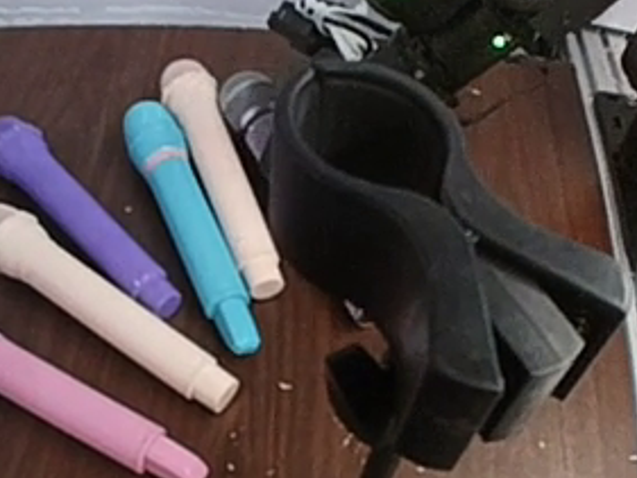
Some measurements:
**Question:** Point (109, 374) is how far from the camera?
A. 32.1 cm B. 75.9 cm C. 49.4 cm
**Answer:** C

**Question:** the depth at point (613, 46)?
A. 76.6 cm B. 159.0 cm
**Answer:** A

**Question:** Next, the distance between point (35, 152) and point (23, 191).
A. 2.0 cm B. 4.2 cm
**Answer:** B

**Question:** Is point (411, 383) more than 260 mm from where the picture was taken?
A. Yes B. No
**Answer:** B

